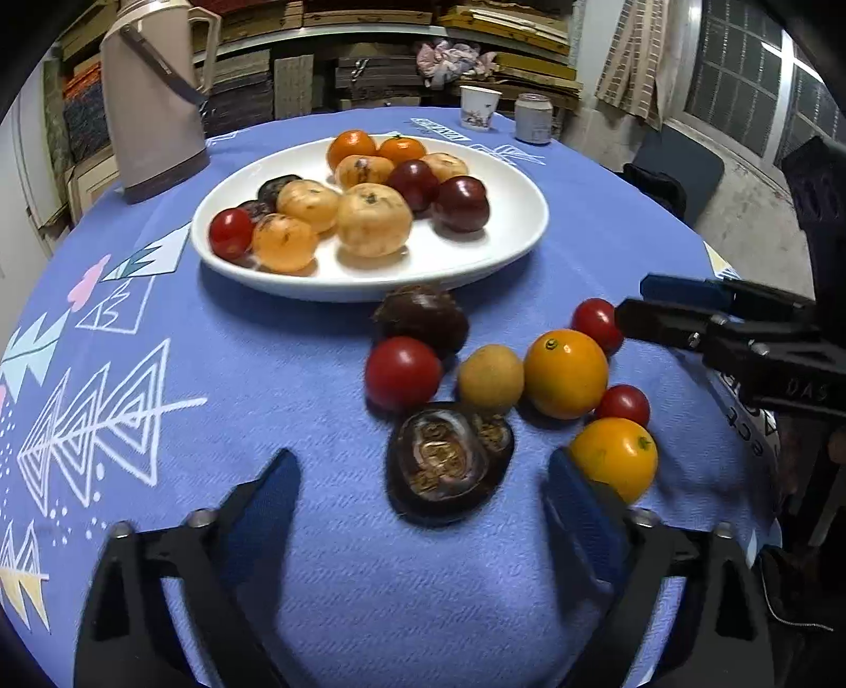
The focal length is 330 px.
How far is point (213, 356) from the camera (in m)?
0.144
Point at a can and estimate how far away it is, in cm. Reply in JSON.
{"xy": [533, 119], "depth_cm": 41.8}
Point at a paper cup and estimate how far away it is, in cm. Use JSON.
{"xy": [479, 106], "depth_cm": 43.8}
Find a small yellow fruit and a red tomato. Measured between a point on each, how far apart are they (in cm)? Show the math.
Small yellow fruit: pixel (490, 379), depth ≈ 12.2 cm
Red tomato: pixel (402, 373), depth ≈ 11.7 cm
Gap across the image ≈ 3.3 cm
Depth gap = 12.2 - 11.7 = 0.5 cm
Total distance = √(gap across the image² + depth gap²) = √(3.3² + 0.5²) = 3.3 cm
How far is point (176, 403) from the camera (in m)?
0.125
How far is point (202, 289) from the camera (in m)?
0.175
